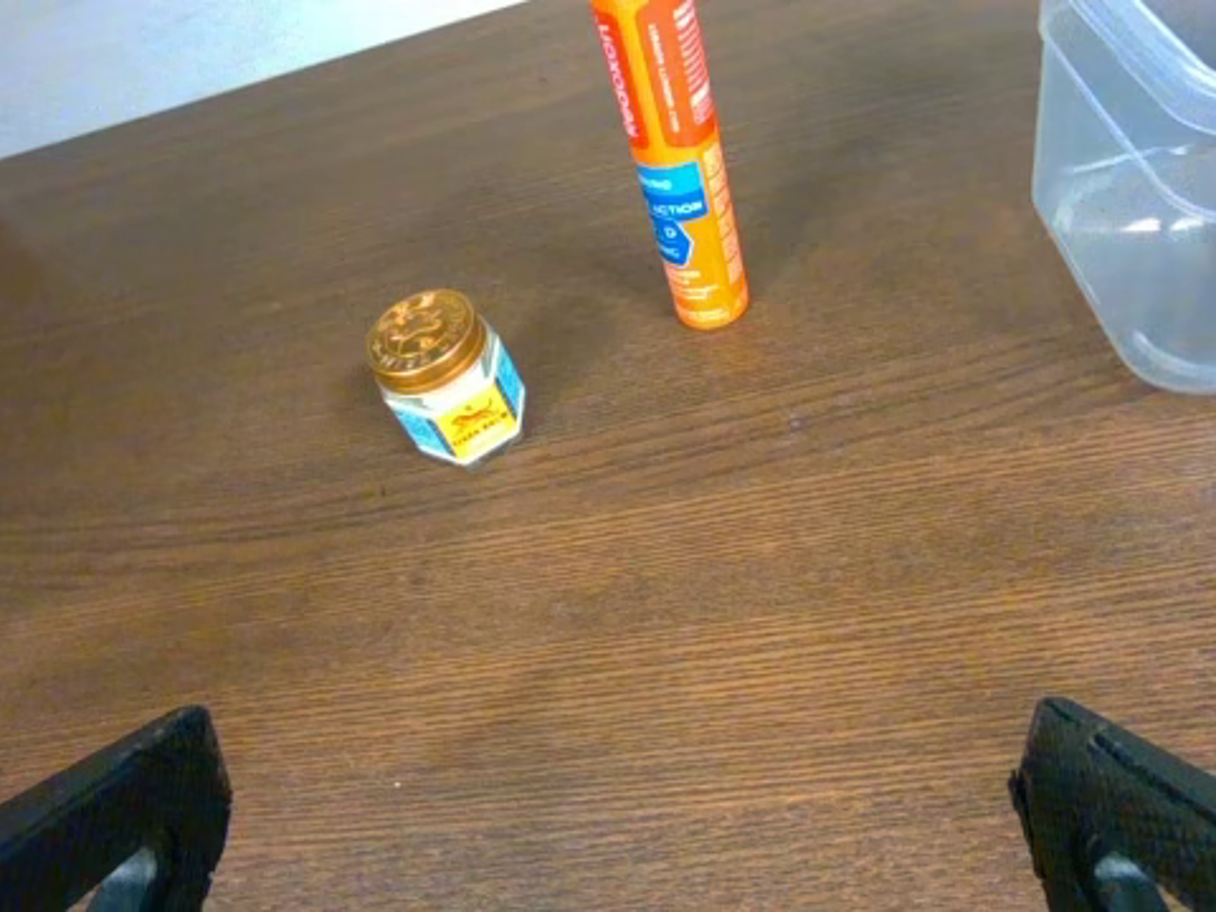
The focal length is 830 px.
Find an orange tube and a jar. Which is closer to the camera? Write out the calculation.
Orange tube: pixel (665, 54), depth ~ 22.7 cm
Jar: pixel (439, 358), depth ~ 26.1 cm
Compare the depths: 22.7 < 26.1
Answer: orange tube
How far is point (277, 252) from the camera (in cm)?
42.6
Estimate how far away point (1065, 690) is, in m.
0.20
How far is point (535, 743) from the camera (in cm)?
22.5
